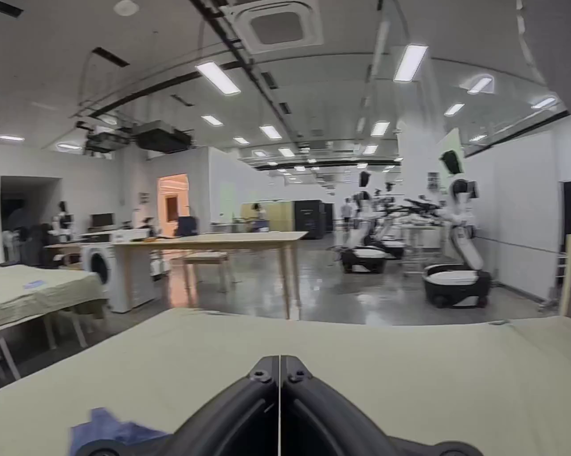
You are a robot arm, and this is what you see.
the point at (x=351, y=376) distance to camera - 0.61 m
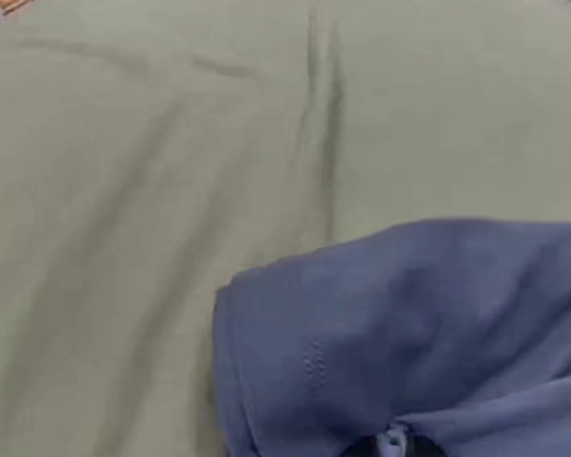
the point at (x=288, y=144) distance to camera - 0.22 m
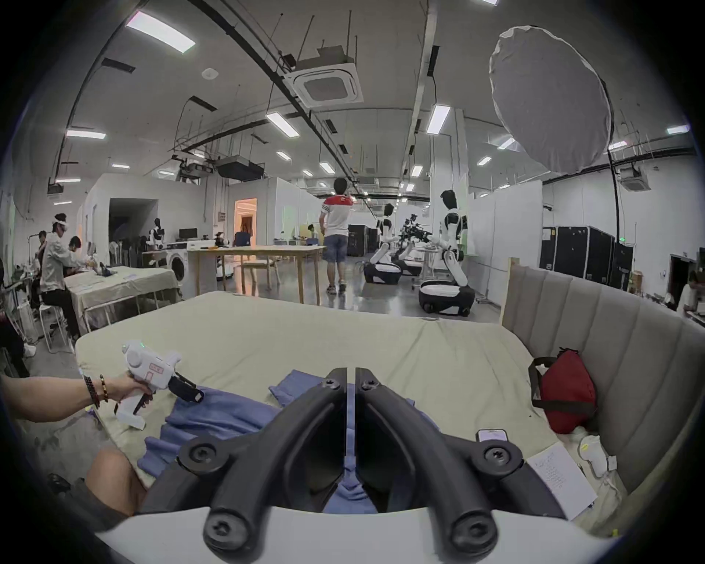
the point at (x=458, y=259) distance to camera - 2.39 m
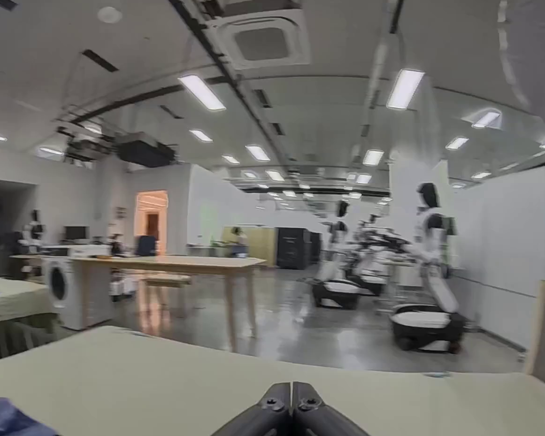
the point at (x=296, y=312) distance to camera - 3.40 m
